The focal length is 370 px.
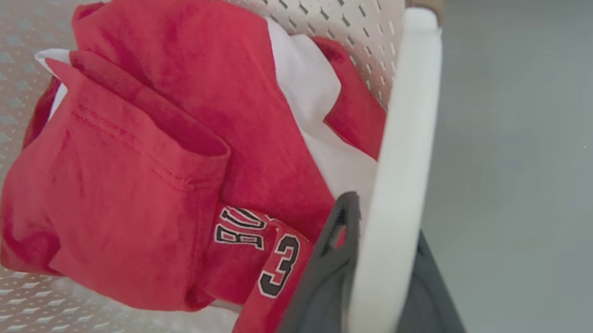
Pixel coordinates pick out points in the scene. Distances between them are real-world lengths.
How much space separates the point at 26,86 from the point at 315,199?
198mm

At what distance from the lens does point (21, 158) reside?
0.686 ft

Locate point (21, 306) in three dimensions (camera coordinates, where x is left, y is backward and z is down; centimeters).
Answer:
(14.8, -22.5, 7.5)

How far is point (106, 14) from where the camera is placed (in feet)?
0.65

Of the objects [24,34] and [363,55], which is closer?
[363,55]

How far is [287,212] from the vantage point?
0.17 meters

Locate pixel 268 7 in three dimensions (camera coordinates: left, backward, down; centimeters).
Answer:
(1.4, -18.2, -8.0)

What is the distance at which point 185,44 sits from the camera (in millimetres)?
187

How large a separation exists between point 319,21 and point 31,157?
160 millimetres

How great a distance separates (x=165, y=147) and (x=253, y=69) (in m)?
0.05

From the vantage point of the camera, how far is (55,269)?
0.21 m

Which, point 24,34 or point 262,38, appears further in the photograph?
point 24,34

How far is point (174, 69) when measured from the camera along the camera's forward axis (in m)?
0.19

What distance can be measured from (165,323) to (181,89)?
128mm

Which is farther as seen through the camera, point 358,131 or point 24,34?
point 24,34

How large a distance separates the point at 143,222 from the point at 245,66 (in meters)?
0.09

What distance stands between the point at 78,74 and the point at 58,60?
21 millimetres

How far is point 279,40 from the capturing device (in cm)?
16.9

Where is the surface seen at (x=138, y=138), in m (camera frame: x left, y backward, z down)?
(0.072, -0.181, -0.013)

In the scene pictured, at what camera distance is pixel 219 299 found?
0.18 metres

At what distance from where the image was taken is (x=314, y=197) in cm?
16.9
